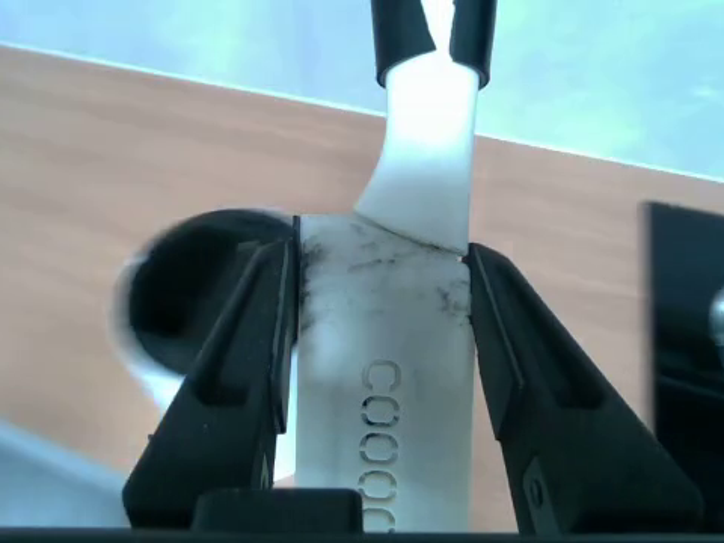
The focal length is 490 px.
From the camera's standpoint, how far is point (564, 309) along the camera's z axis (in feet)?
1.86

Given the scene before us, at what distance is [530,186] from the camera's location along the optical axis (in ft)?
2.20

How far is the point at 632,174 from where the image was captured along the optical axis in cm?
66.6

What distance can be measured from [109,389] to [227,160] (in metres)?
0.39

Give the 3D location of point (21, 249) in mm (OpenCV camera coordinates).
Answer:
(-459, -29, 639)

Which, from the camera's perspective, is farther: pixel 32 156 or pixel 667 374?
pixel 32 156

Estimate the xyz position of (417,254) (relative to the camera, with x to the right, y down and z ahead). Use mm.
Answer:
(14, -4, 131)

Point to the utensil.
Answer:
[415,302]

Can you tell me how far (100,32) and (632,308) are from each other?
0.92 metres

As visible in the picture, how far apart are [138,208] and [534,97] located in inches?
22.24

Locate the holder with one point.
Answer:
(190, 302)

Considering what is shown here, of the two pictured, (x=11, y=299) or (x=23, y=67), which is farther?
(x=23, y=67)

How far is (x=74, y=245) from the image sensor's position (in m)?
0.64

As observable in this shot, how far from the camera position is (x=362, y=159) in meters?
0.73

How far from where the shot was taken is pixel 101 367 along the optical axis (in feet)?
1.71

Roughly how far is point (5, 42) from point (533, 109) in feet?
3.24

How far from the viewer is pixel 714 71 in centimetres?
55.3

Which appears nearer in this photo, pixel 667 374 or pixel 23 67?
pixel 667 374

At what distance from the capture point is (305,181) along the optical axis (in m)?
0.71
